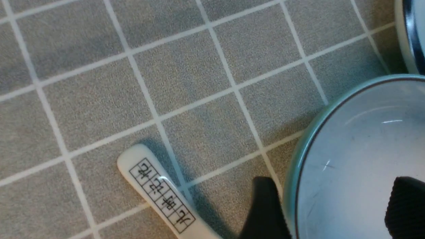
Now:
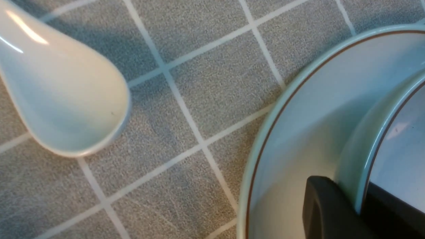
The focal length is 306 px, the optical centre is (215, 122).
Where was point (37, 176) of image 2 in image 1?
out of view
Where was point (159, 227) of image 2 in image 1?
out of view
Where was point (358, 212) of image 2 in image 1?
on the gripper
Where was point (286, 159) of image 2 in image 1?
out of view
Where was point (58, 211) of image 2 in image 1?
out of view
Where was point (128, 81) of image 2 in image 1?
out of view
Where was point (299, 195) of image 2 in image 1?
out of view
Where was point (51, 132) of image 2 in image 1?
out of view
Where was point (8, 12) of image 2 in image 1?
out of view
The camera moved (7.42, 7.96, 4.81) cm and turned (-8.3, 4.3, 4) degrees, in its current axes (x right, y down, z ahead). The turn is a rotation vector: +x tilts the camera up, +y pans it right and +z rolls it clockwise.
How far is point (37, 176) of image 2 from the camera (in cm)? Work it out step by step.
Same point in image 1: out of view, so can't triangulate
Depth ~ 12.0 cm
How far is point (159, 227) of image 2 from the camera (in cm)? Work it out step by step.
Same point in image 1: out of view, so can't triangulate
Depth ~ 13.2 cm
